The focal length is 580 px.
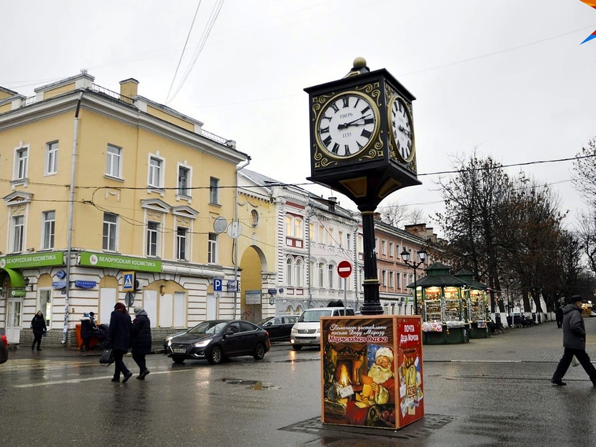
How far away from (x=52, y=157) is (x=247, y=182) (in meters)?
14.4

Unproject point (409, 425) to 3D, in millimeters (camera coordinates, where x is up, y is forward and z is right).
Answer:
(-2553, 7353, 1408)

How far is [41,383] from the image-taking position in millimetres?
12566

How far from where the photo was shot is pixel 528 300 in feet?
186

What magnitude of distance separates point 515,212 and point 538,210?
25.6ft

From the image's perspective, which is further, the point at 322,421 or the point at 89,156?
the point at 89,156

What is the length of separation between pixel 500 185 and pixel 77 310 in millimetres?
29323

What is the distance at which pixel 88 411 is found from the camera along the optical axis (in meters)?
8.79

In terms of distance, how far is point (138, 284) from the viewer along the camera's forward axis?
26286 mm

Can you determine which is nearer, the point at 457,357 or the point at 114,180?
the point at 457,357

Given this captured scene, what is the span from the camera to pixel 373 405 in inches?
282

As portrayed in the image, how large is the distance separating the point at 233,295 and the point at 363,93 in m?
29.5

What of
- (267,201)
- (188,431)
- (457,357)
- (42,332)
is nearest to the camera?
(188,431)

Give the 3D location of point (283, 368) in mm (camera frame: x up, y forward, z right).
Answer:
(-4039, 16167, -408)

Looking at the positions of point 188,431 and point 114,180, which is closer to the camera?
point 188,431

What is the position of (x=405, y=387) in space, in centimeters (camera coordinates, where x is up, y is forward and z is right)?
(-205, 728, 135)

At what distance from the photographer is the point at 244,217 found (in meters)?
39.2

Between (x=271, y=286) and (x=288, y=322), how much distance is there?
823 centimetres

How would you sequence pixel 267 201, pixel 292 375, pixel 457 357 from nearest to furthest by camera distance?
pixel 292 375 < pixel 457 357 < pixel 267 201

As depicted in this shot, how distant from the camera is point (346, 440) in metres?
6.64

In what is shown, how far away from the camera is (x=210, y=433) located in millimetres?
7165

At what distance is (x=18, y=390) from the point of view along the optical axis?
11.3 metres

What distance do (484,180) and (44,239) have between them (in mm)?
28771
